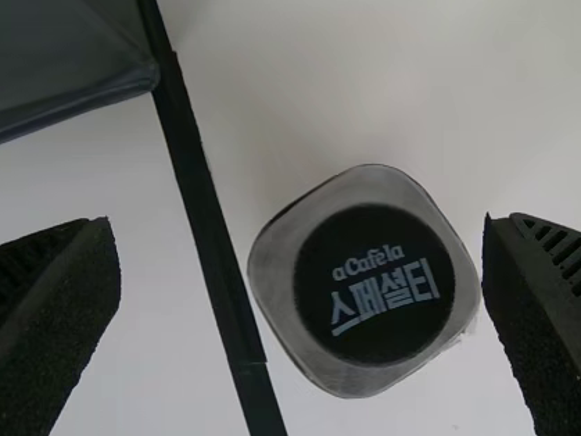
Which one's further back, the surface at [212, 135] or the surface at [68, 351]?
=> the surface at [212, 135]
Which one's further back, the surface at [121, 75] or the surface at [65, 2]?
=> the surface at [121, 75]
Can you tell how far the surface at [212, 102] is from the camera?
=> 307 mm
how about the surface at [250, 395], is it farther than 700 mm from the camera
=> no
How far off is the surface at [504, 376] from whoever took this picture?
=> 280 mm
